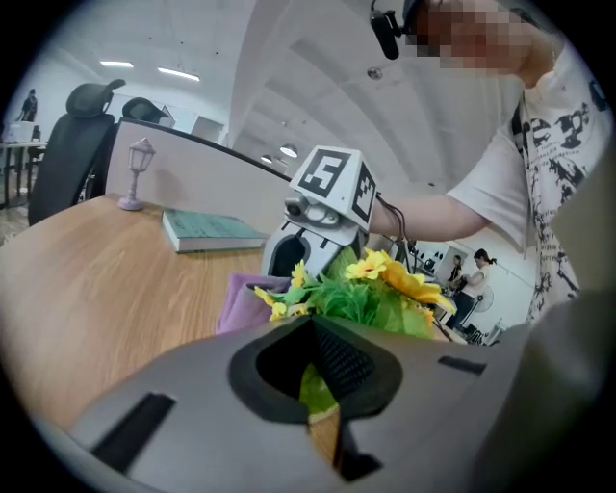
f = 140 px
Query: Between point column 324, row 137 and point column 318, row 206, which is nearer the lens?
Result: point column 318, row 206
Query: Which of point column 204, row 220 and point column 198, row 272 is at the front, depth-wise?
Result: point column 198, row 272
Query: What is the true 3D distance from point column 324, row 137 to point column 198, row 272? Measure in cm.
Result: 521.9
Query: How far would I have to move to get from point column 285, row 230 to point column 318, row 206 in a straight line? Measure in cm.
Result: 5.8
